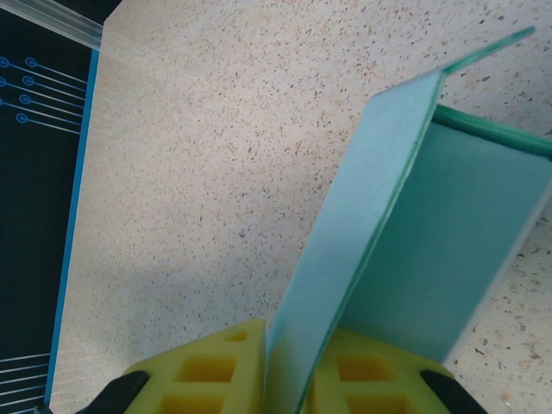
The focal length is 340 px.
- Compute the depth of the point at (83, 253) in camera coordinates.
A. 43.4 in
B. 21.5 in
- B. 21.5 in
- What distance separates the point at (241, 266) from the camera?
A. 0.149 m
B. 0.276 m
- B. 0.276 m
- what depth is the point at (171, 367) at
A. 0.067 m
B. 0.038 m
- A. 0.067 m
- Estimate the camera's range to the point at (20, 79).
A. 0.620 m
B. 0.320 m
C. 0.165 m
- A. 0.620 m
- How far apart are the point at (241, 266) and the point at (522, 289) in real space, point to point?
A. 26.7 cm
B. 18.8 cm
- B. 18.8 cm
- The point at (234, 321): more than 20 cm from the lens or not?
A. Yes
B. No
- A. Yes
